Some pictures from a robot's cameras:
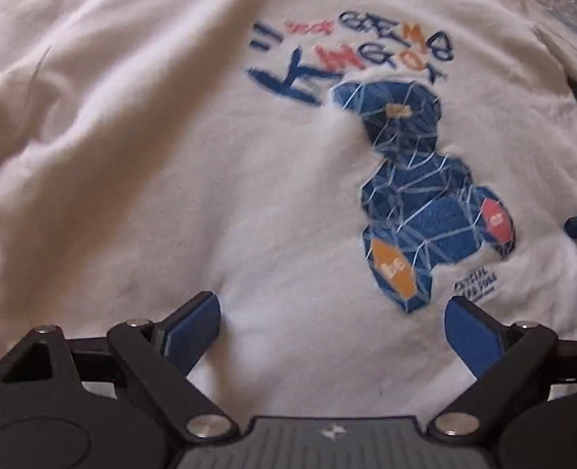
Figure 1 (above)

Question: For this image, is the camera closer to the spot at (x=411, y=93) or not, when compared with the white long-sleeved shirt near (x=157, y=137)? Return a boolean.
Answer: False

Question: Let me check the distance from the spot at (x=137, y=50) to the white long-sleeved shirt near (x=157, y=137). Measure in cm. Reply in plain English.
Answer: Somewhere around 5 centimeters.

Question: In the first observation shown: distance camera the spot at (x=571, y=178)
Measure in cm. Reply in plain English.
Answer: Estimated at 27 centimeters.

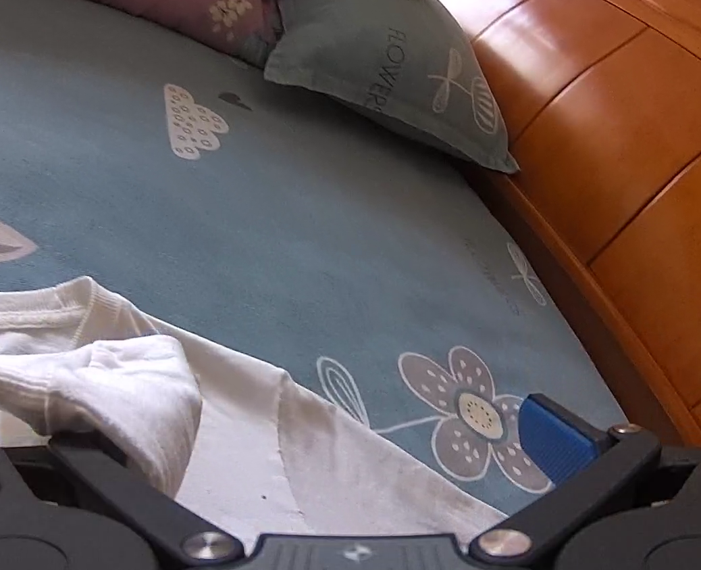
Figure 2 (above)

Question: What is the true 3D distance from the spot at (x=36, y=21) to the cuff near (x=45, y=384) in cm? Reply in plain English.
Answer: Around 51 centimeters, point to point.

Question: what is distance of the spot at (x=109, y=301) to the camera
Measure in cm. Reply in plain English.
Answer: It's about 23 centimeters away.

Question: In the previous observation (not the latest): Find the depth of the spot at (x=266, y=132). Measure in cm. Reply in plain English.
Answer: Roughly 19 centimeters from the viewpoint.

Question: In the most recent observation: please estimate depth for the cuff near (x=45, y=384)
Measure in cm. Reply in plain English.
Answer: Maybe 9 centimeters.

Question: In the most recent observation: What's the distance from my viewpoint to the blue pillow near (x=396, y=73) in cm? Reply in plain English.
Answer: Roughly 64 centimeters from the viewpoint.

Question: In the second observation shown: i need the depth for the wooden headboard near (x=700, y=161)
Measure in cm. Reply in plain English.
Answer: The depth is 58 centimeters.

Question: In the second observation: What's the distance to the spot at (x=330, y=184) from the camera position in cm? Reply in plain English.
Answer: It's 52 centimeters away.

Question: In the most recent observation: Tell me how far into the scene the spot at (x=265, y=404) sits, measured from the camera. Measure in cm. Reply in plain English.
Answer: Roughly 26 centimeters.

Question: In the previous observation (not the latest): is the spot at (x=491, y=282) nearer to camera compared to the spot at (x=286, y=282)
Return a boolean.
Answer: False

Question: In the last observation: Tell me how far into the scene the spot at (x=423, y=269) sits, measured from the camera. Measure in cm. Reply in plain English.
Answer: The camera is 51 centimeters from the spot at (x=423, y=269).

